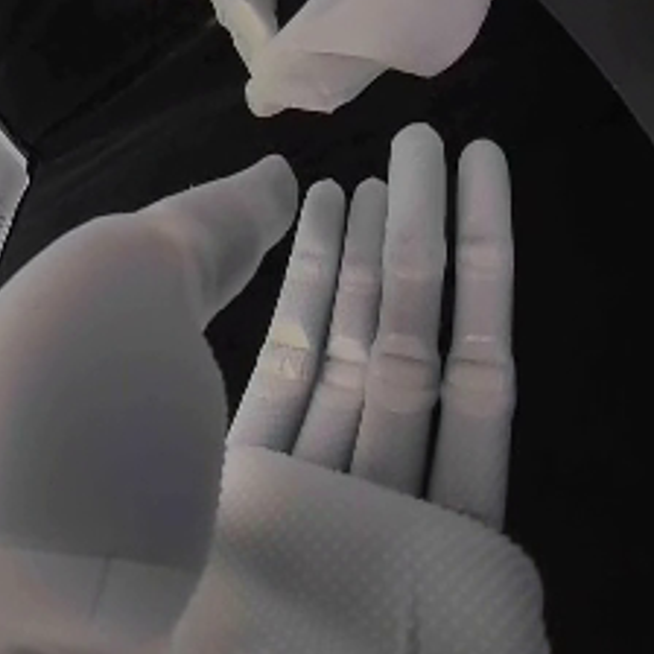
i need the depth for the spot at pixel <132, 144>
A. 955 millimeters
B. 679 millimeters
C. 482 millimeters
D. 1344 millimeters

A.

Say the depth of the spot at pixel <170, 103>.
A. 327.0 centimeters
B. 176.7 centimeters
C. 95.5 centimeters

C.

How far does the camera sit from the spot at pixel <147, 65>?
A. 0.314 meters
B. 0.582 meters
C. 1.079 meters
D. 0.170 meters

C.

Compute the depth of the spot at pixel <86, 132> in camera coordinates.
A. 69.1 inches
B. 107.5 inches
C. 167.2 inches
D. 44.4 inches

D.

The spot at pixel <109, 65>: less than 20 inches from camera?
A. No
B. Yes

A.

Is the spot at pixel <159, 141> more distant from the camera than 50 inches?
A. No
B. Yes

A.

